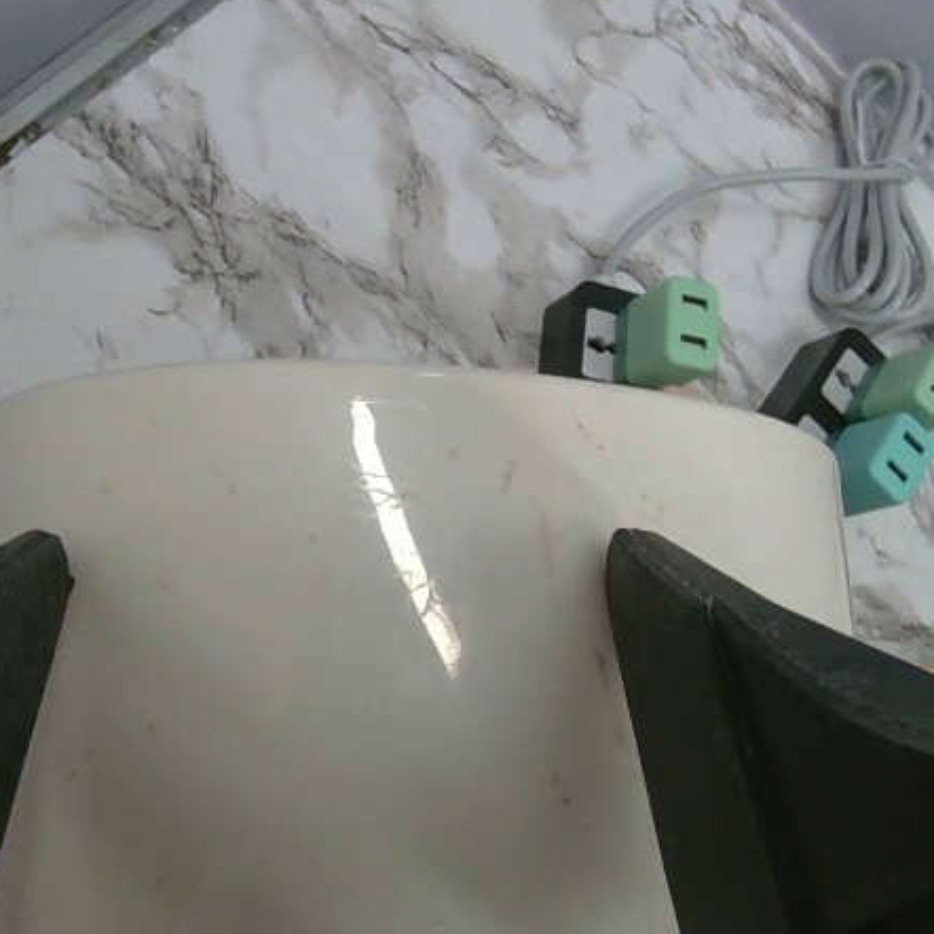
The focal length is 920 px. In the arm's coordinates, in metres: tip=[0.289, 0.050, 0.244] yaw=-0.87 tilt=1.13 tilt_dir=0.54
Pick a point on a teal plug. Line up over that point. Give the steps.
Teal plug: pixel (882, 446)
Going straight down, the gripper lands at: (340, 553)
Gap right in the picture ≈ 0.294 m
Gap up in the picture ≈ 0.071 m
Picture right, in the arm's axes = (cos(yaw), sin(yaw)) = (cos(-0.87), sin(-0.87)) = (0.645, -0.764)
Picture up, in the arm's axes = (-sin(yaw), cos(yaw)) = (0.764, 0.645)
Move = gap right · picture right + gap up · picture up = 0.294 · (0.645, -0.764) + 0.071 · (0.764, 0.645) = (0.244, -0.179) m
Target = tip + move = (0.289, 0.050) + (0.244, -0.179) = (0.533, -0.129) m
Length of the move = √(0.244² + (-0.179)²) = 0.303 m
Lined up already (within 0.02 m)? 0.303 ≥ 0.02, so no
